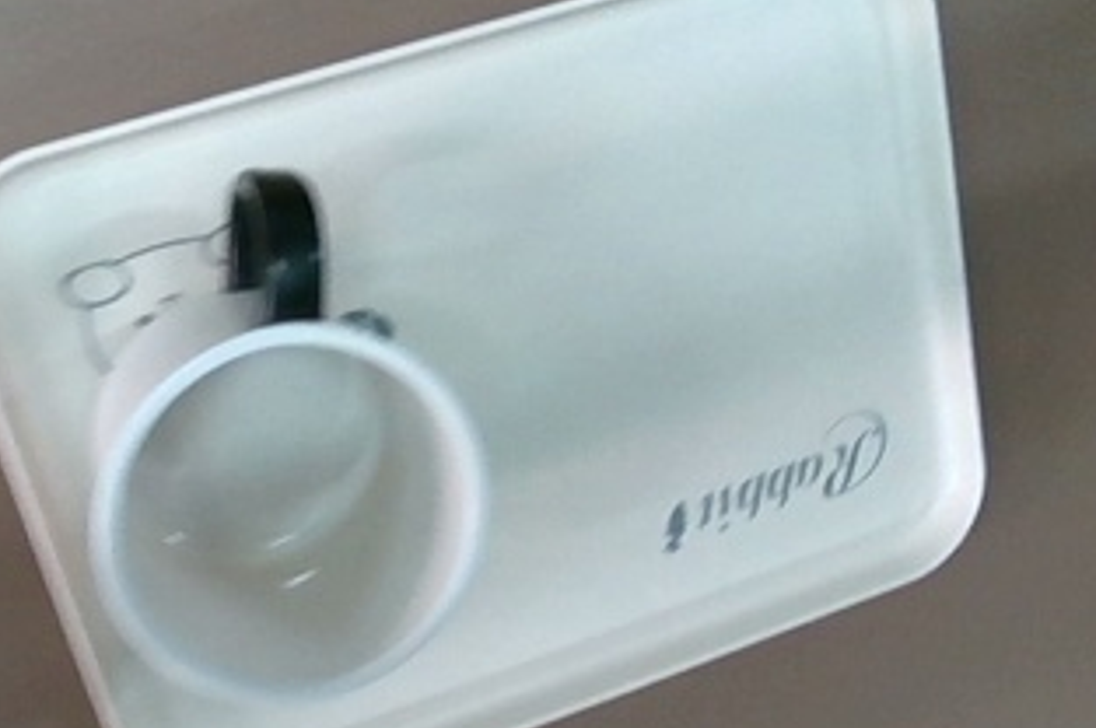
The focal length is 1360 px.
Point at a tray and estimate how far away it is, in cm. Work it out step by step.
Pixel: (796, 131)
Endpoints: (28, 529), (959, 219)
Apparent span = √((959 - 28)² + (529 - 219)²) = 981 px
Real span ≈ 31.6 cm
Distance = focal length × real span / apparent span = 1360 × 31.6 / 981 = 43.8 cm
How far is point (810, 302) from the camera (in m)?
0.446
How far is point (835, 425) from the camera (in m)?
0.462
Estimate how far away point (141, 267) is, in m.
0.383
